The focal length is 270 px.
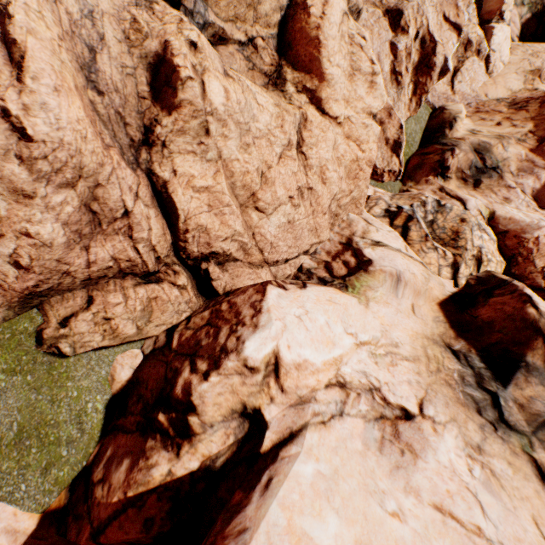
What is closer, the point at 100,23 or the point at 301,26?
the point at 100,23

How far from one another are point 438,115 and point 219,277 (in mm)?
11527

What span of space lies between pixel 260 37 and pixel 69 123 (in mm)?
5021

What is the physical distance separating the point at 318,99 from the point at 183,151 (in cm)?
369

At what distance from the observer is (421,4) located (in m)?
9.01

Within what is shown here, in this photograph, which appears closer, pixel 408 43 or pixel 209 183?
pixel 209 183

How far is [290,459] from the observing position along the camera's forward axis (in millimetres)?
3986

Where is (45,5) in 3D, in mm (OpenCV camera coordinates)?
(-3497, -4114, 4199)

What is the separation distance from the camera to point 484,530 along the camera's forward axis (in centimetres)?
390

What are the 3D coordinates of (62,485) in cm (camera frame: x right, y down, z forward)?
(-381, 387, 495)

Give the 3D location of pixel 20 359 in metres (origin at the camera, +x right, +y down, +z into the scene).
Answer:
(-4.97, 1.72, 5.38)

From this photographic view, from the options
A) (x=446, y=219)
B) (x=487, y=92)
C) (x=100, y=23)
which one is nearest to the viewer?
(x=100, y=23)

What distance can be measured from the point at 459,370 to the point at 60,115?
360 inches

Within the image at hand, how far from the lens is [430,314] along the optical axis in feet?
24.6

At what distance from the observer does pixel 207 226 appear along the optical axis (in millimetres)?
6340

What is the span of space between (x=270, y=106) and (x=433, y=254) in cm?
615

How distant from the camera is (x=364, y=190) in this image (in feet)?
26.5

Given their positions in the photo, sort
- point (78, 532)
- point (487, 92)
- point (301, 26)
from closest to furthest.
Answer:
point (78, 532) < point (301, 26) < point (487, 92)

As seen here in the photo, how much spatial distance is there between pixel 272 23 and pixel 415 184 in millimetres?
7133

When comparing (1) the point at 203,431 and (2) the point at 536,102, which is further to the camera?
(2) the point at 536,102

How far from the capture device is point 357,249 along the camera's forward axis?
7340 millimetres

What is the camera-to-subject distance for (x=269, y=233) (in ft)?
23.3

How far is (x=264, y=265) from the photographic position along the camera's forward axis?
7.21 metres
